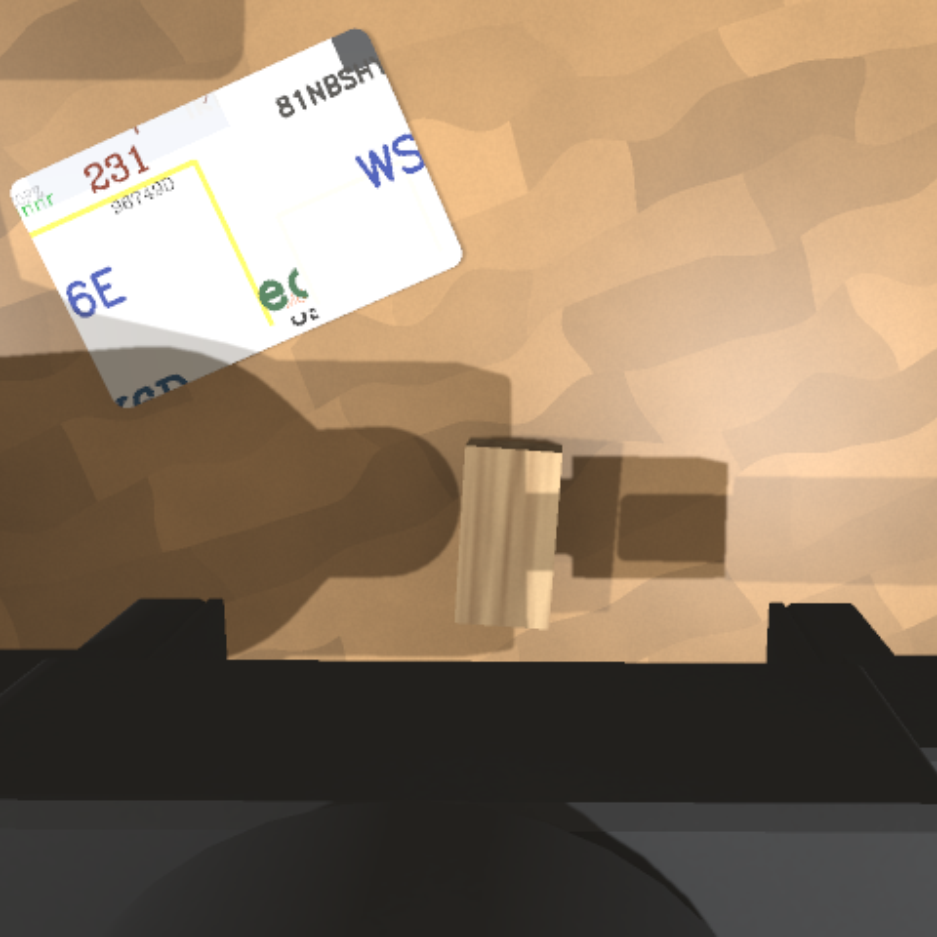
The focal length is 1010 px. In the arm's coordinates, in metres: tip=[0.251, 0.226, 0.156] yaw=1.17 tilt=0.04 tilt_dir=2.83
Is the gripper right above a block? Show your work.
Block: at (508, 533)
Going straight down, the gripper lands at: (515, 551)
Offset right in the image: about -0.002 m
Offset up in the image: about 0.004 m
Image right, in the arm's axes = (cos(yaw), sin(yaw)) = (cos(1.17), sin(1.17)) = (0.390, 0.921)
Image up, in the arm's axes = (-sin(yaw), cos(yaw)) = (-0.921, 0.390)
Move = offset right * image right + offset up * image up = -0.002 * (0.390, 0.921) + 0.004 * (-0.921, 0.390) = (-0.004, 0.000) m
New position = tip + move = (0.251, 0.226) + (-0.004, 0.000) = (0.247, 0.226) m
Distance to move = sqrt((-0.004)^2 + 0.000^2) = 0.004 m
Lined up (within 0.02 m)? 0.004 < 0.02, so yes
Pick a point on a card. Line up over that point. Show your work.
Card: at (239, 219)
Going straight down, the gripper lands at: (515, 551)
Offset right in the image: about -0.061 m
Offset up in the image: about 0.071 m
Image right, in the arm's axes = (cos(yaw), sin(yaw)) = (cos(1.17), sin(1.17)) = (0.390, 0.921)
Image up, in the arm's axes = (-sin(yaw), cos(yaw)) = (-0.921, 0.390)
Move = offset right * image right + offset up * image up = -0.061 * (0.390, 0.921) + 0.071 * (-0.921, 0.390) = (-0.089, -0.028) m
New position = tip + move = (0.251, 0.226) + (-0.089, -0.028) = (0.162, 0.198) m
Distance to move = sqrt((-0.089)^2 + (-0.028)^2) = 0.093 m
Lined up to begin with (within 0.02 m)? 0.093 >= 0.02, so no
